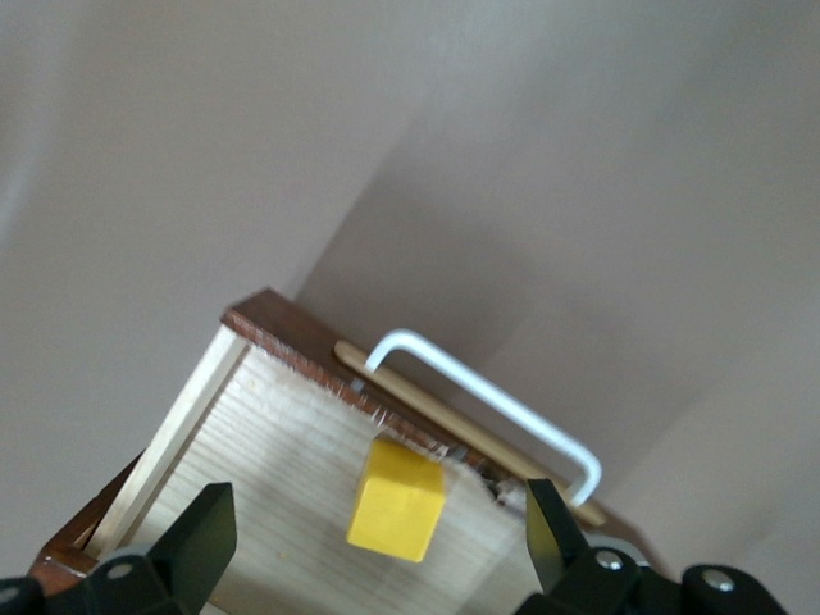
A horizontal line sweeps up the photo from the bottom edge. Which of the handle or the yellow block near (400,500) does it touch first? The yellow block
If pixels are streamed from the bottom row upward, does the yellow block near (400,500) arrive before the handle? Yes
